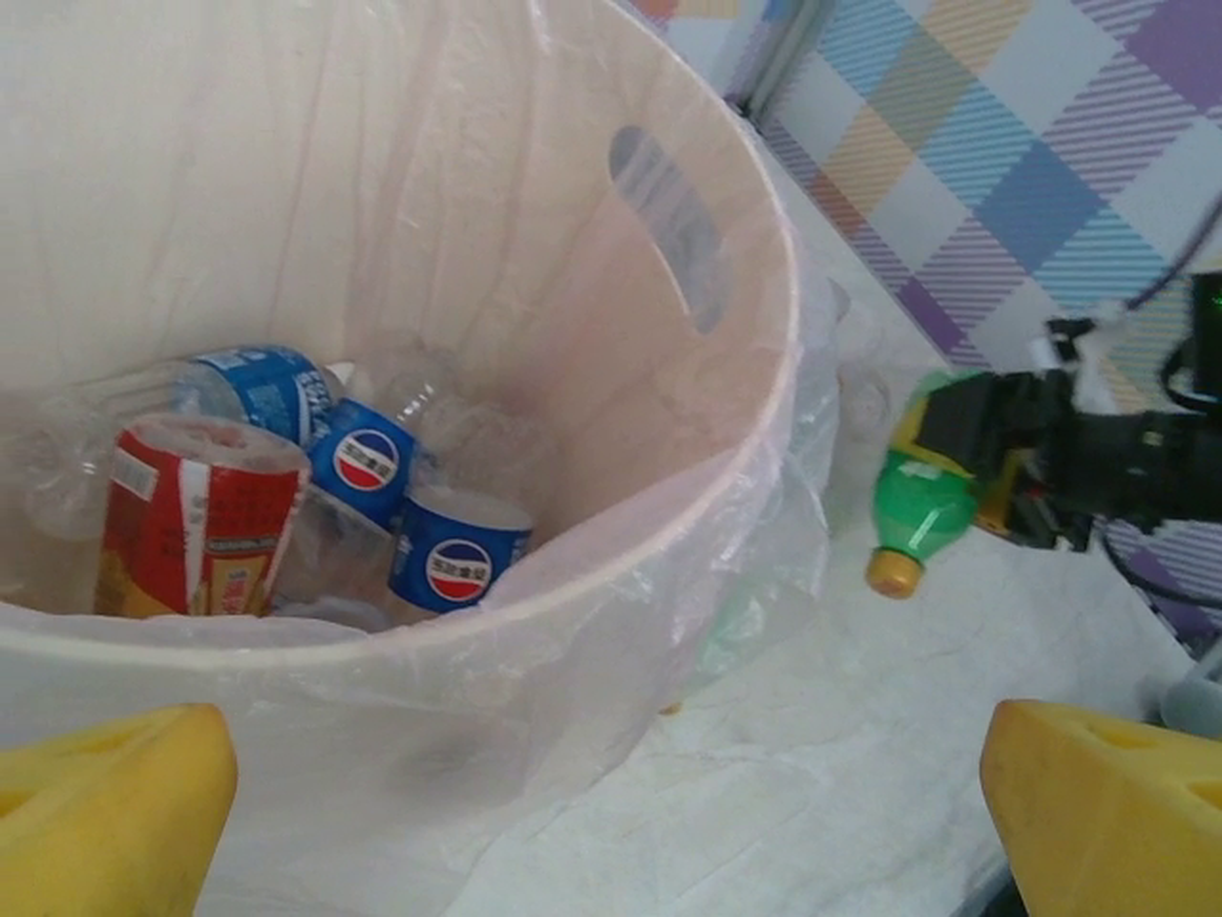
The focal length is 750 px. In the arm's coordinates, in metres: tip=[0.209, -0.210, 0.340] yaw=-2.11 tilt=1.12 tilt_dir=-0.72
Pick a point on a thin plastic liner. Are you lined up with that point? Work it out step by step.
Thin plastic liner: pixel (499, 180)
Where the gripper would land, going straight down: (508, 821)
Offset right in the picture ≈ -0.008 m
Offset up in the picture ≈ 0.251 m
Picture right, in the arm's axes = (cos(yaw), sin(yaw)) = (cos(-2.11), sin(-2.11)) = (-0.513, -0.858)
Picture up, in the arm's axes = (-sin(yaw), cos(yaw)) = (0.858, -0.513)
Move = offset right * picture right + offset up * picture up = -0.008 * (-0.513, -0.858) + 0.251 * (0.858, -0.513) = (0.219, -0.122) m
Goal = tip + move = (0.209, -0.210) + (0.219, -0.122) = (0.428, -0.332) m
Distance to move = sqrt(0.219^2 + (-0.122)^2) = 0.251 m
Lined up (within 0.02 m)? 0.251 >= 0.02, so no
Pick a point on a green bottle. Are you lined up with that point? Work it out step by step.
Green bottle: pixel (927, 501)
Where the gripper would land, going straight down: (508, 821)
Offset right in the picture ≈ 0.271 m
Offset up in the picture ≈ 0.210 m
Picture right, in the arm's axes = (cos(yaw), sin(yaw)) = (cos(-2.11), sin(-2.11)) = (-0.513, -0.858)
Picture up, in the arm's axes = (-sin(yaw), cos(yaw)) = (0.858, -0.513)
Move = offset right * picture right + offset up * picture up = 0.271 * (-0.513, -0.858) + 0.210 * (0.858, -0.513) = (0.041, -0.340) m
Goal = tip + move = (0.209, -0.210) + (0.041, -0.340) = (0.250, -0.550) m
Distance to move = sqrt(0.041^2 + (-0.340)^2) = 0.342 m
Lined up (within 0.02 m)? 0.342 >= 0.02, so no
